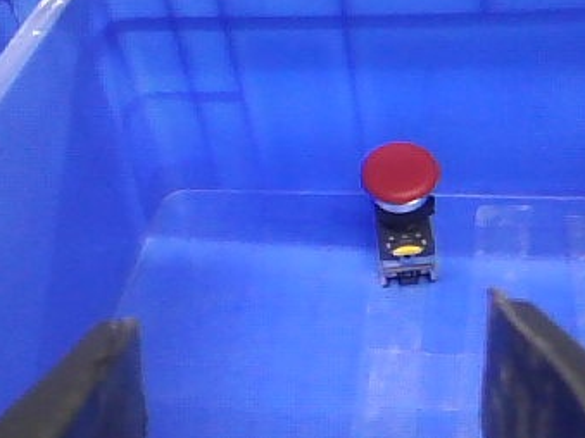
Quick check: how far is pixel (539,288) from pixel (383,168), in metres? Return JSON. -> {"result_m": 0.102}
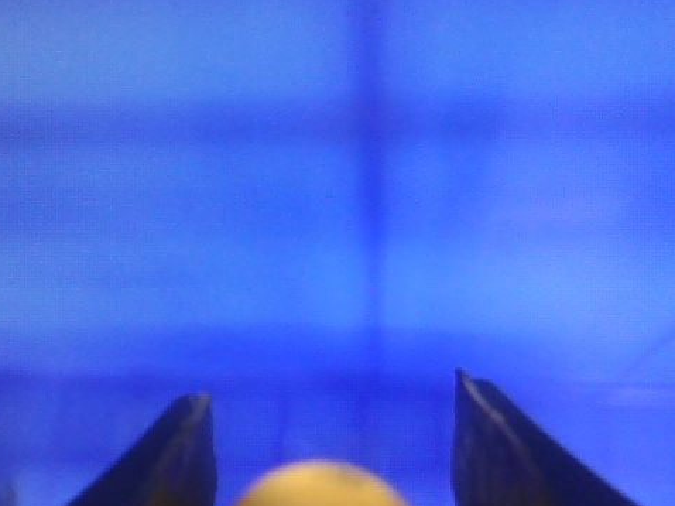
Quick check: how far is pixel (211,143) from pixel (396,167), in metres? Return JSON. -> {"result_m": 0.025}
